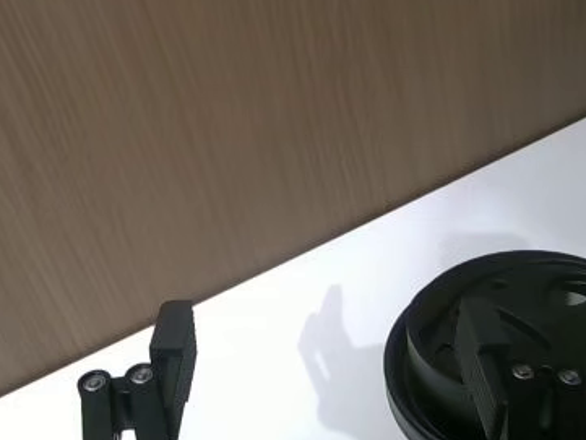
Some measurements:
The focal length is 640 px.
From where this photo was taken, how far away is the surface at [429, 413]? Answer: Approximately 18.4 centimeters.
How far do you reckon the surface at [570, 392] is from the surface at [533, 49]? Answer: approx 38.0 centimeters
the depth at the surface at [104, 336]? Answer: Maybe 41.0 centimeters.
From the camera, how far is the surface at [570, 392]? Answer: It's about 14.2 centimeters away.
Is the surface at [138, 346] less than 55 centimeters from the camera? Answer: yes
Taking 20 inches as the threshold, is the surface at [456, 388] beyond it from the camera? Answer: no
